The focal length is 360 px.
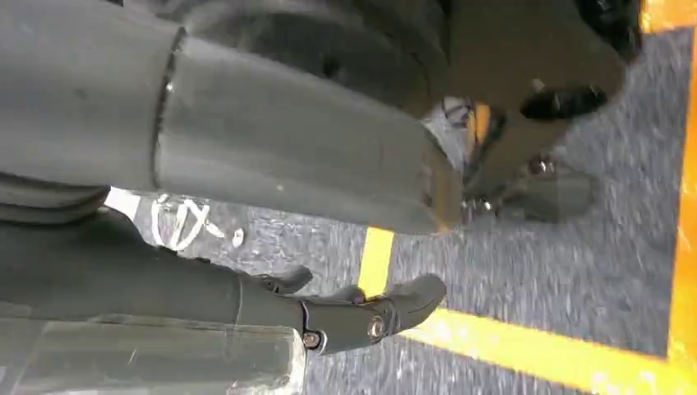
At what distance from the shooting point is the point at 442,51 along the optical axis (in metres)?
0.135

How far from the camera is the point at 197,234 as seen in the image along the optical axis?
1121mm

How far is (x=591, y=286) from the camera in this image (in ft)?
1.773

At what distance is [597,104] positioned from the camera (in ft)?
0.798

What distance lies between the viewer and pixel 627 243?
1.730 ft

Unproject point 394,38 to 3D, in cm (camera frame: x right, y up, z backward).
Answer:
(1.5, 5.6, -12.3)

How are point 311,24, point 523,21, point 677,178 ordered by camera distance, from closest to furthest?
point 311,24 < point 523,21 < point 677,178

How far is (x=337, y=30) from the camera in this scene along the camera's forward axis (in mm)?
118

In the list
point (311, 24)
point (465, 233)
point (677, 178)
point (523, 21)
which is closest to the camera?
point (311, 24)

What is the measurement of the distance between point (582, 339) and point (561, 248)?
139 mm

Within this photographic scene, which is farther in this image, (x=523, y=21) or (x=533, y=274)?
(x=533, y=274)

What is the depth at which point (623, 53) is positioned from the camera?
0.664 feet

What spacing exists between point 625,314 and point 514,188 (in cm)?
24.1

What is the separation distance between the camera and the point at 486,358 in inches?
23.69

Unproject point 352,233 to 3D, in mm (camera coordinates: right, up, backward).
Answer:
(6, -74, -809)

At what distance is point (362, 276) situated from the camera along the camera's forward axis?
77.3cm

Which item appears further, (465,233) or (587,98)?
(465,233)

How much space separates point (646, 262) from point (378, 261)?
446 millimetres

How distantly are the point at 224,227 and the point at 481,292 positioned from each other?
0.745 metres

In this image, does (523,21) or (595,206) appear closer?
(523,21)

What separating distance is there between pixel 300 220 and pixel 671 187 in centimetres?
71.4

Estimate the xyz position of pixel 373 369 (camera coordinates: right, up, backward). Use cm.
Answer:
(4.9, -34.1, -71.6)

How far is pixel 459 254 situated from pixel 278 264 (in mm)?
467
